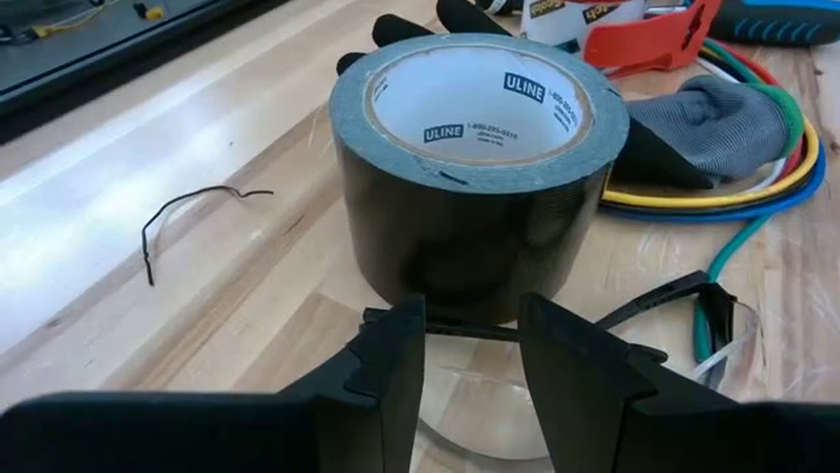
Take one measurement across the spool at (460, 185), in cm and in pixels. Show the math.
Actual size ≈ 12.0 cm
Edge pixels: (429, 312), (498, 36)
Size in pixels = √((498 - 429)² + (312 - 36)²) = 284 px
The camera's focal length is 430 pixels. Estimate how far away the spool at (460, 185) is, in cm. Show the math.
Distance = focal length × actual size / size in pixels = 430 × 12.0 / 284 = 18.2 cm
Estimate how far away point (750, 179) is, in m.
0.227
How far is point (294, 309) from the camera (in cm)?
17.8
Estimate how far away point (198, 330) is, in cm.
17.1
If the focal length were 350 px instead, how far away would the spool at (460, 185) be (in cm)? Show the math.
Distance = focal length × actual size / size in pixels = 350 × 12.0 / 284 = 14.8 cm
